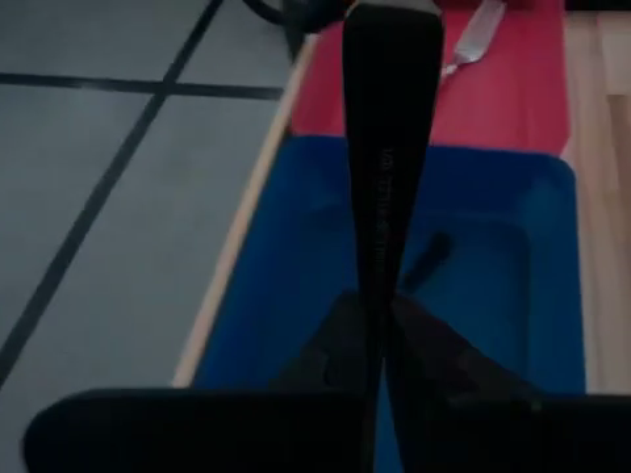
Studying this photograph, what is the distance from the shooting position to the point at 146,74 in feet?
6.31

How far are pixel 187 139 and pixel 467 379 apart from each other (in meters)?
1.71

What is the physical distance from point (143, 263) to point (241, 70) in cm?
92.3

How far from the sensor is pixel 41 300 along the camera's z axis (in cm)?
138.7

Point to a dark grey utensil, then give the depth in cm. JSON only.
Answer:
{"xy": [381, 145], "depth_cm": 8.4}

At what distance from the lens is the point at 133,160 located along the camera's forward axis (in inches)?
64.66

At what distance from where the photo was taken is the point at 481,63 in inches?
15.44

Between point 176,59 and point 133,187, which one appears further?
point 176,59

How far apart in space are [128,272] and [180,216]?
0.24 metres

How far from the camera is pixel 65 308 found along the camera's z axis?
135.6cm

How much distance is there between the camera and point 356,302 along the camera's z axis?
97 millimetres

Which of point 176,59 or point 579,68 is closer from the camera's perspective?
point 579,68

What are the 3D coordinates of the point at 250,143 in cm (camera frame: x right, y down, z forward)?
(-23.4, -33.8, 157.7)

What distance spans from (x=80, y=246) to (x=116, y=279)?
0.21m

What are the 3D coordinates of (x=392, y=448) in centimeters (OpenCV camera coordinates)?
(4.5, 12.4, 24.4)

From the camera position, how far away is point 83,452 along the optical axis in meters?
0.04

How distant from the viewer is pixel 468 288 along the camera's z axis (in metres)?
0.28

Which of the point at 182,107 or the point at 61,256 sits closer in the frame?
the point at 61,256
